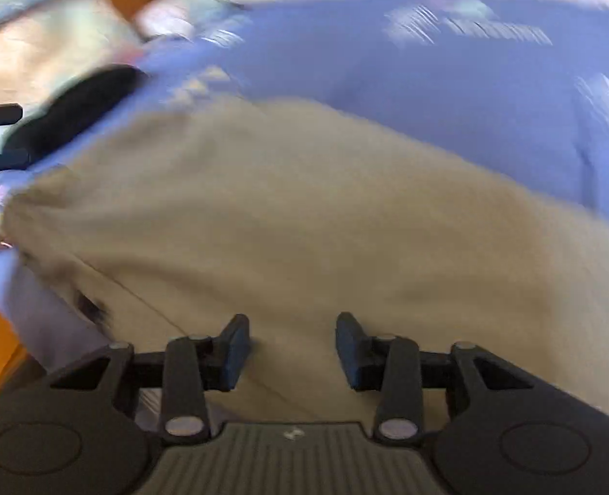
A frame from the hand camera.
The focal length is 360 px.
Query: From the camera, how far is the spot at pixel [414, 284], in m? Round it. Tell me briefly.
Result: From where the picture was taken, the spot at pixel [414, 284] is about 0.15 m away.
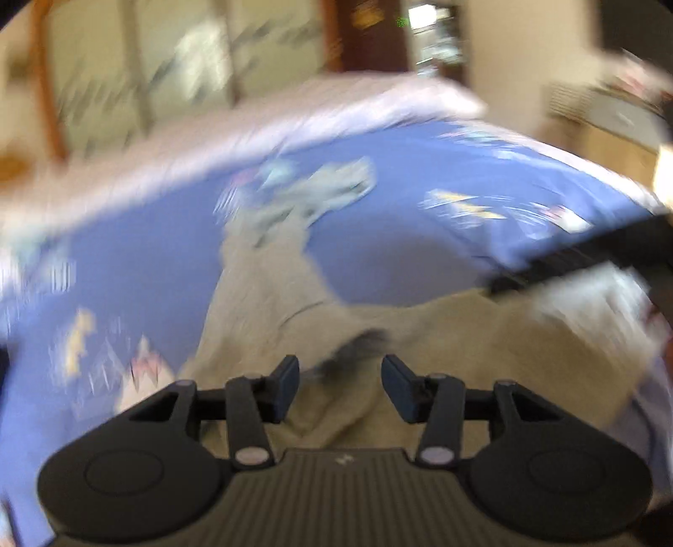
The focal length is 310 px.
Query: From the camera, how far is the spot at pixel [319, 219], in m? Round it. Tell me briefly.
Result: From where the picture was taken, the spot at pixel [319, 219] is about 0.44 m away.
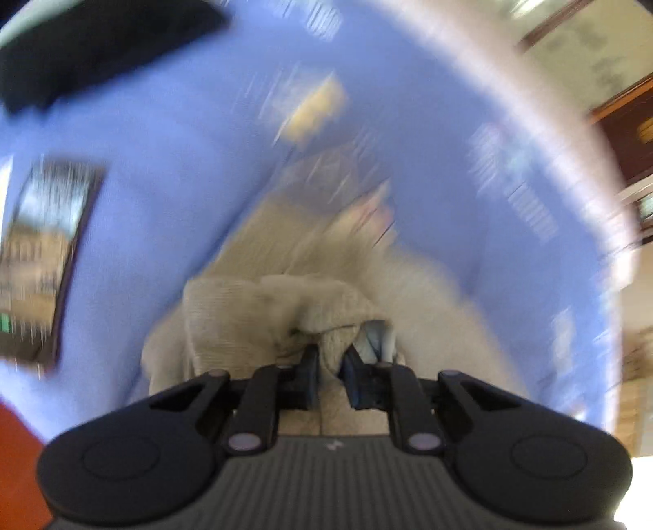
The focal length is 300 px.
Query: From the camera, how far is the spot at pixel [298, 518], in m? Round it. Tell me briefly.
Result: From where the picture was taken, the spot at pixel [298, 518] is about 0.04 m away.
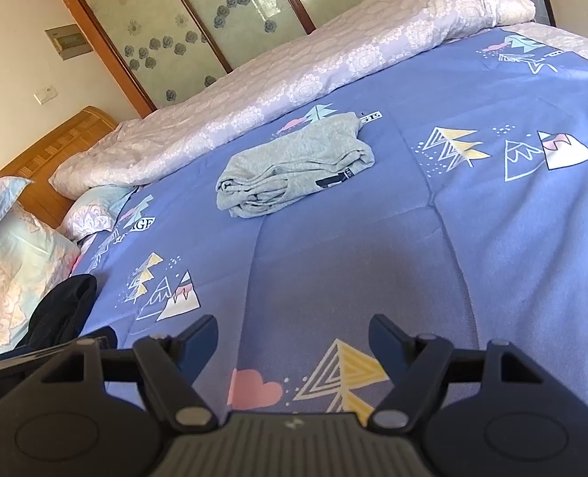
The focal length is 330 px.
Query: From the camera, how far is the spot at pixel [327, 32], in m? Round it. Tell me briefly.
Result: From where the picture was taken, the spot at pixel [327, 32] is about 1.14 m away.
